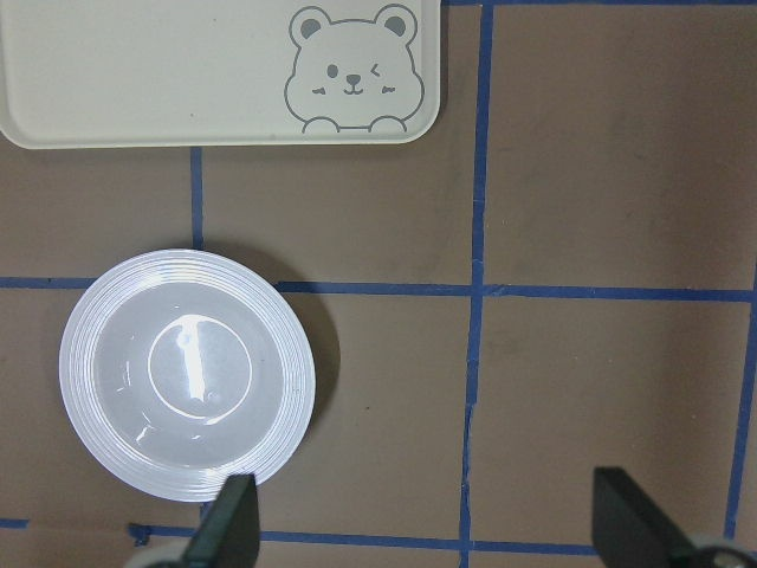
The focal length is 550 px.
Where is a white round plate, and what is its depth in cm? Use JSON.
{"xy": [187, 372], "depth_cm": 49.8}
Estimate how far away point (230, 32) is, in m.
0.46
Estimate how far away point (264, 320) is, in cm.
46.4
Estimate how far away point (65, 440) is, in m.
0.52
